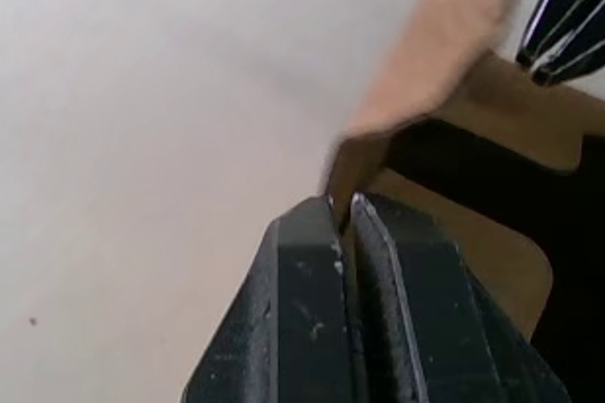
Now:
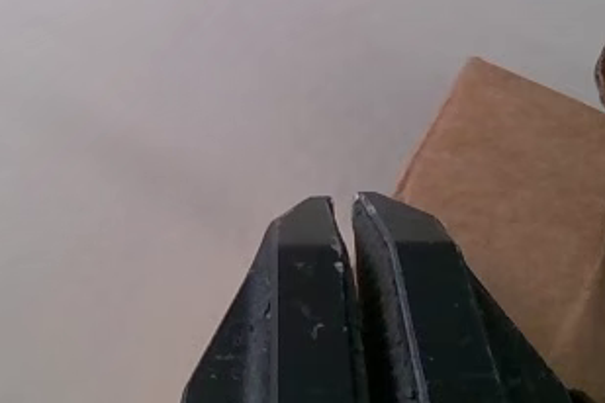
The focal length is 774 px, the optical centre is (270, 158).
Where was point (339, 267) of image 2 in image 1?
on the gripper
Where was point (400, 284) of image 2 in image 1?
on the gripper
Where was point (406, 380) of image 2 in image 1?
on the gripper
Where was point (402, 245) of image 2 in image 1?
on the gripper
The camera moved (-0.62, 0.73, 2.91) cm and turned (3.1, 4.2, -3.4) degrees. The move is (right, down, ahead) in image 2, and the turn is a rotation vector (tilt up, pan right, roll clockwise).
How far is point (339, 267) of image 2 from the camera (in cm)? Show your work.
In image 1: it moves with the camera, so can't triangulate
Estimated depth ≈ 7.5 cm
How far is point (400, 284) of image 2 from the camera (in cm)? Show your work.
In image 1: it moves with the camera, so can't triangulate
Estimated depth ≈ 7.0 cm
